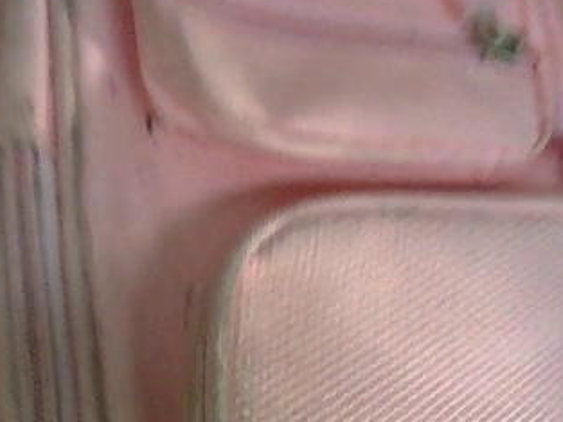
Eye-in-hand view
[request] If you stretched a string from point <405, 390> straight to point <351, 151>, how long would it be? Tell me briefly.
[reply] ~54 millimeters
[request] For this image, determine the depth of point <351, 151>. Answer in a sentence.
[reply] The depth is 162 millimeters.
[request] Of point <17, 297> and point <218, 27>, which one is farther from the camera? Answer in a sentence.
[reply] It's point <218, 27>.
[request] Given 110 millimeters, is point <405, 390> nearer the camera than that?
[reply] no
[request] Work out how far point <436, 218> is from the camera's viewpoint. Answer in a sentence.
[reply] It's roughly 162 millimeters from the lens.
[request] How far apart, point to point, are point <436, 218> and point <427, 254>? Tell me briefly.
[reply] Estimated: 9 millimeters.
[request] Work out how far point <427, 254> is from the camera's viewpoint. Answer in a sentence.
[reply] That's 158 millimeters.
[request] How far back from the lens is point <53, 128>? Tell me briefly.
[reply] 142 millimeters.
